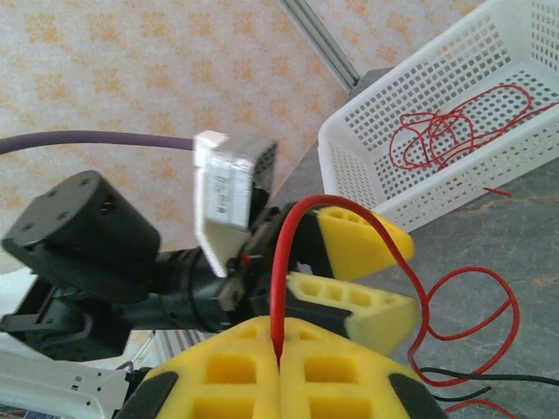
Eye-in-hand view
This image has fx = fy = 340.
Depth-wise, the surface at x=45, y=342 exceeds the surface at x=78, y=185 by 45 millimeters.
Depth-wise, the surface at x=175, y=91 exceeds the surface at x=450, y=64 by 190 millimeters.
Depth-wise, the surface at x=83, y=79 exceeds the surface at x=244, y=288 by 445 millimeters.
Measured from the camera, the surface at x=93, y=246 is 184 millimeters away.
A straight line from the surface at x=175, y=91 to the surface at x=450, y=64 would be 519 millimeters long.
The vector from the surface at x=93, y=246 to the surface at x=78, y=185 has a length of 41 millimeters.
